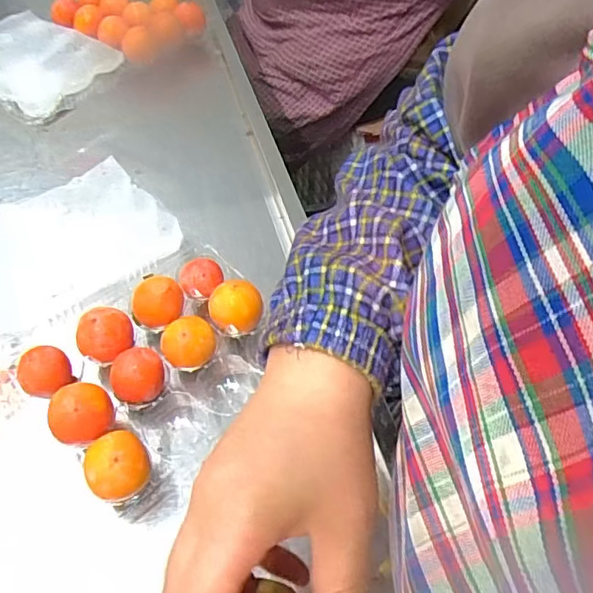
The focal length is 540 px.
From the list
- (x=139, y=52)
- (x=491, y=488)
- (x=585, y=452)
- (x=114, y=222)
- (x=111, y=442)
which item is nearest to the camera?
(x=585, y=452)

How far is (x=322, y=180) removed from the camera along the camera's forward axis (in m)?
1.232

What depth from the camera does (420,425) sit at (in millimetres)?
221

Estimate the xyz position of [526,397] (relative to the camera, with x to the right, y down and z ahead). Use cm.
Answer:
(6.1, 2.7, 14.8)

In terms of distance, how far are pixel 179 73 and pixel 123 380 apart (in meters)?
0.462

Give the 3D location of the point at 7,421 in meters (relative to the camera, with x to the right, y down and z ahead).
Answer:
(-0.217, 0.094, 0.399)

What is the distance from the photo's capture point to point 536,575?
135mm

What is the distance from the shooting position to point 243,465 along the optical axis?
0.730 ft

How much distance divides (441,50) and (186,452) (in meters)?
0.317

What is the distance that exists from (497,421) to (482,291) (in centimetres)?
3.8

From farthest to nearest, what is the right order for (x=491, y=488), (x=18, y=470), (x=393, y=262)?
(x=18, y=470)
(x=393, y=262)
(x=491, y=488)

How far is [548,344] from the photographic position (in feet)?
0.478

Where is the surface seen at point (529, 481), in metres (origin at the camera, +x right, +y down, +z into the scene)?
(0.059, 0.047, 0.142)

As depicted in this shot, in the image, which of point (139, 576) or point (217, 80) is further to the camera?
point (217, 80)

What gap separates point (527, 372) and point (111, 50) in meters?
0.654

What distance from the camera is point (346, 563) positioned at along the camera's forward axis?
8.60 inches

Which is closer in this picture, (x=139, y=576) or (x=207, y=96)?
(x=139, y=576)

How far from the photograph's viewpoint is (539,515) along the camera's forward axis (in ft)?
0.451

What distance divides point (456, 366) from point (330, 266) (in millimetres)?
94

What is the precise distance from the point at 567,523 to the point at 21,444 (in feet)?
1.230

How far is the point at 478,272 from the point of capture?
169 millimetres

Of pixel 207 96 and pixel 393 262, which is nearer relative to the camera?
pixel 393 262

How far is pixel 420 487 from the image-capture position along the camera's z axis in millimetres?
214
